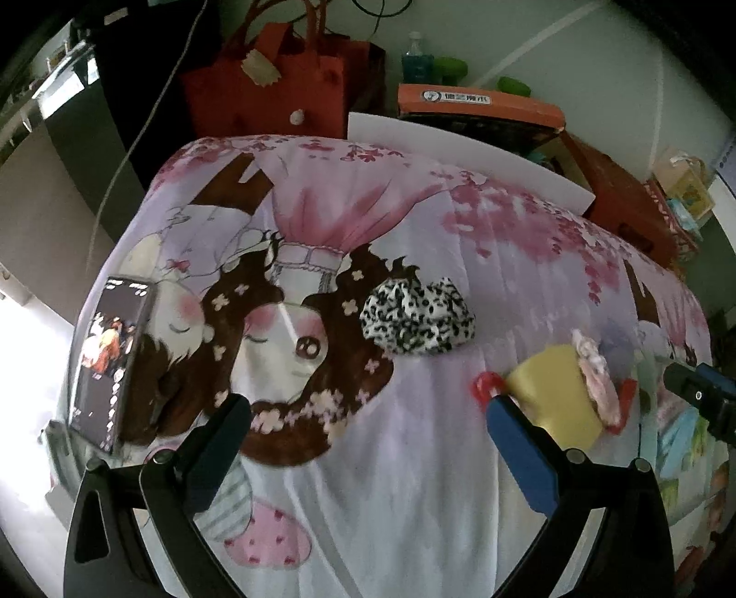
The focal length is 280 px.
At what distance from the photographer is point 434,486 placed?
0.170 meters

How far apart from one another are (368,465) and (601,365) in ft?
0.650

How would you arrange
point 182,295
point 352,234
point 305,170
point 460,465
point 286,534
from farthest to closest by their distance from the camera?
point 305,170 > point 352,234 > point 182,295 > point 460,465 > point 286,534

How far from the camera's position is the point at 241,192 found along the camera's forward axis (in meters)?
0.266

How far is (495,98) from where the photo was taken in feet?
0.854

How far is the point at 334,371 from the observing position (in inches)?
7.91

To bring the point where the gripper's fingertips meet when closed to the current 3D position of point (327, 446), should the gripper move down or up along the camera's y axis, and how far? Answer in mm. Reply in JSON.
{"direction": "down", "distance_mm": 54}

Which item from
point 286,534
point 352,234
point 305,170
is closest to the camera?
point 286,534

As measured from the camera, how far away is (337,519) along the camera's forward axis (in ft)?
0.511

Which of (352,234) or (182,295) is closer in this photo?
(182,295)

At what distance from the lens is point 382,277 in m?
0.240

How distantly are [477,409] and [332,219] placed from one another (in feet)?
0.703

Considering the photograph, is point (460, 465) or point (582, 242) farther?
point (582, 242)

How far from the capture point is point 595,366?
169mm

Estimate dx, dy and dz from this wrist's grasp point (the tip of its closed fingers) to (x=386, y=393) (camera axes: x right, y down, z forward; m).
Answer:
(0.014, 0.021, 0.067)

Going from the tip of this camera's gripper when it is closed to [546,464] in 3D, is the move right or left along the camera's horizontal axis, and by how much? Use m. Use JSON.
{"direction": "right", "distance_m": 0.052}

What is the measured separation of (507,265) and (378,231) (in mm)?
137

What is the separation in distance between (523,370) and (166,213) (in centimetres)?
36.8

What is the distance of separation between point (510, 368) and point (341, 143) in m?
0.342

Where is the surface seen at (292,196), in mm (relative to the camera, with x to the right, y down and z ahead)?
(-78, -127, 273)

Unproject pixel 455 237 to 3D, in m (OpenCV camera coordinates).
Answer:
(0.090, -0.081, 0.271)

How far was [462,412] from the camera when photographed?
195 mm

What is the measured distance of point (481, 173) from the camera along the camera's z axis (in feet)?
1.146

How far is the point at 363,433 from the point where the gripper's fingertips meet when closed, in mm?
71

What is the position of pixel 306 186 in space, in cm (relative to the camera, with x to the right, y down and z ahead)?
(-6.7, -14.3, 28.2)

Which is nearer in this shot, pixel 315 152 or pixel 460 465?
pixel 460 465

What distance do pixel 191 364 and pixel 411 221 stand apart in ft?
0.792
